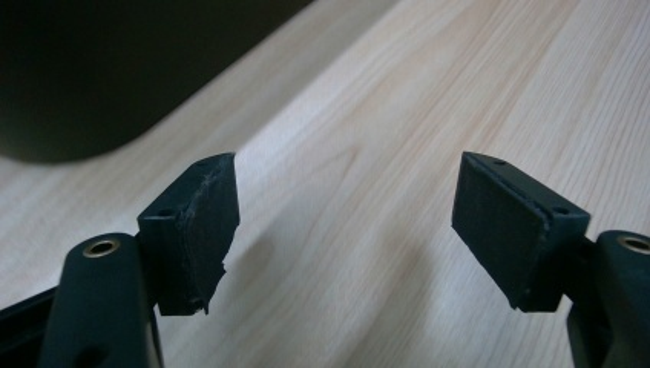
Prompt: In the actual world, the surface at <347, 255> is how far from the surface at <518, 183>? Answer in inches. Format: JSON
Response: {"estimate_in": 2.3}

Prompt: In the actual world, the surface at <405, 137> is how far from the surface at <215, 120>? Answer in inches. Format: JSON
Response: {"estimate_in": 3.1}

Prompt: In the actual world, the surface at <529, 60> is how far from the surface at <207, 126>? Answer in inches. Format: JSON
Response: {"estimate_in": 6.1}

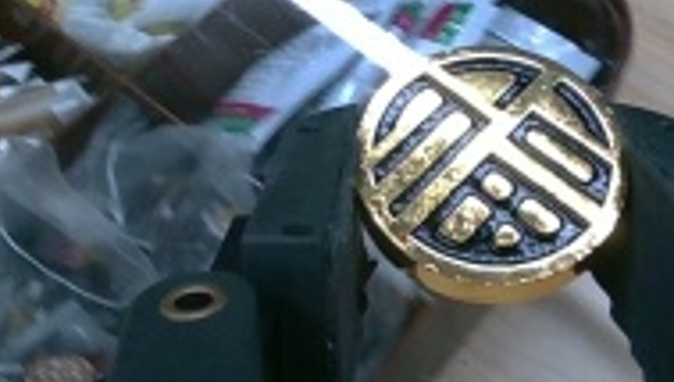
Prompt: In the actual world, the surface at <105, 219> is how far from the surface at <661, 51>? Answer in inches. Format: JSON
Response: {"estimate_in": 8.7}

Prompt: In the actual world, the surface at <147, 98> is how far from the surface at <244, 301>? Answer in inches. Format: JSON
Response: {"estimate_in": 7.5}

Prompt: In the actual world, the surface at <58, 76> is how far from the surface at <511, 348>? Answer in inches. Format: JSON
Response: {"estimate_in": 6.7}

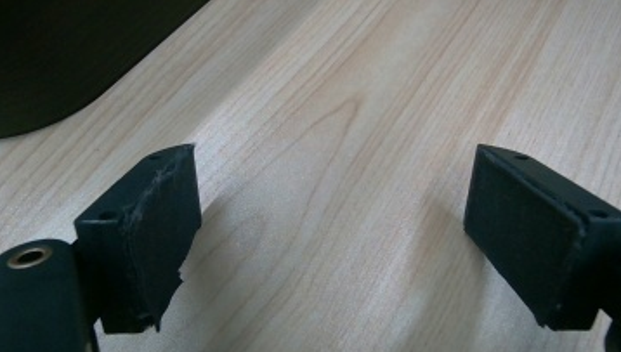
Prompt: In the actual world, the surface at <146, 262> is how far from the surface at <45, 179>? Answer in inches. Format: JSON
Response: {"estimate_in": 2.4}

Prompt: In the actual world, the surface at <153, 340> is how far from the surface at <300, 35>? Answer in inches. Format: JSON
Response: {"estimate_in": 4.1}

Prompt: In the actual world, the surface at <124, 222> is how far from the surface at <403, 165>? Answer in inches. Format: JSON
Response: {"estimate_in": 3.1}

